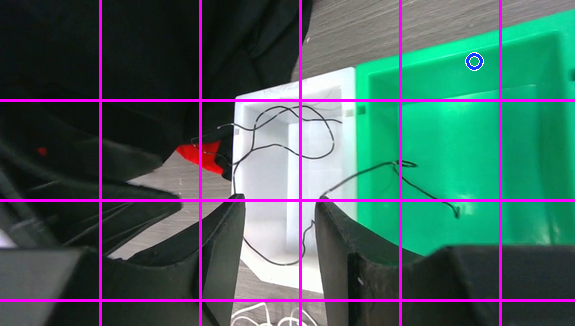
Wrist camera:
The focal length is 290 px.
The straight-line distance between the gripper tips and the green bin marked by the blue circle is 153 millimetres.
